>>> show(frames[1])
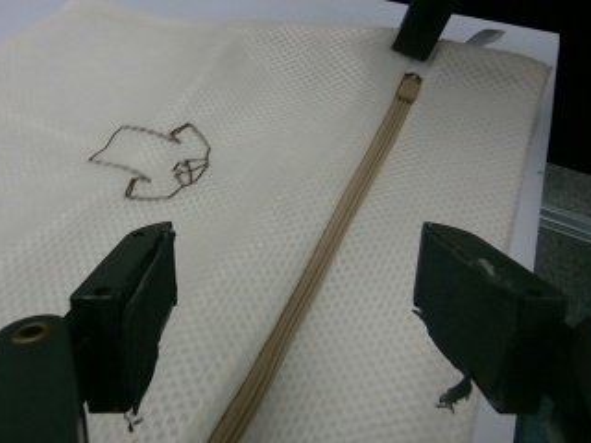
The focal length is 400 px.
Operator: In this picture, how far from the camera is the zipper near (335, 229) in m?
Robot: 0.200 m
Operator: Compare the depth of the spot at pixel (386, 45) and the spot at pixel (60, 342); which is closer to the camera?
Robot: the spot at pixel (60, 342)
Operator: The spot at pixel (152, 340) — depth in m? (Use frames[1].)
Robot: 0.080 m
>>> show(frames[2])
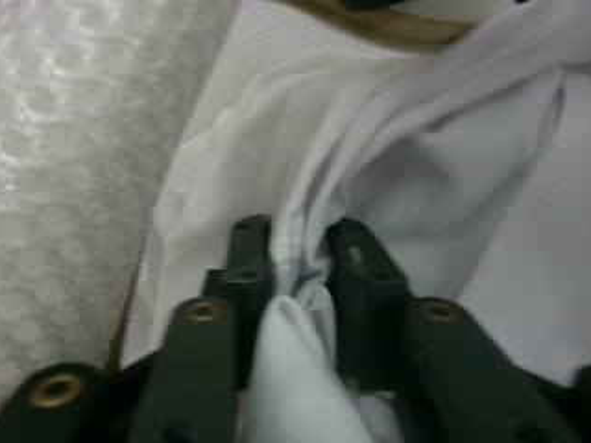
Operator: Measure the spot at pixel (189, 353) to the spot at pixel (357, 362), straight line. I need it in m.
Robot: 0.035 m
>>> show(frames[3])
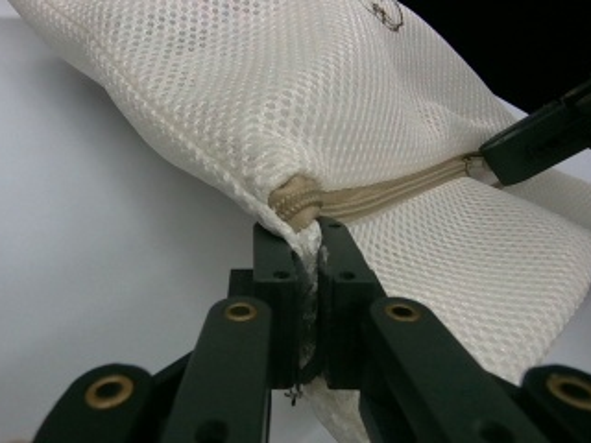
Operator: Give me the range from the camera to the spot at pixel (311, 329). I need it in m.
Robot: 0.090 m
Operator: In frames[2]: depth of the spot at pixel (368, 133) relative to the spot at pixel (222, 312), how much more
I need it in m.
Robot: 0.027 m
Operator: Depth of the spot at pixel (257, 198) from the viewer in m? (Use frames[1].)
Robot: 0.212 m
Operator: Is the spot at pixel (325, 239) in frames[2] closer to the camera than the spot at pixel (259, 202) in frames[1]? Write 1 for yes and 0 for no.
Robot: 1
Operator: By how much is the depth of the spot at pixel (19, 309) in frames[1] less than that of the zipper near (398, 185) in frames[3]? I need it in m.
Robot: 0.038 m
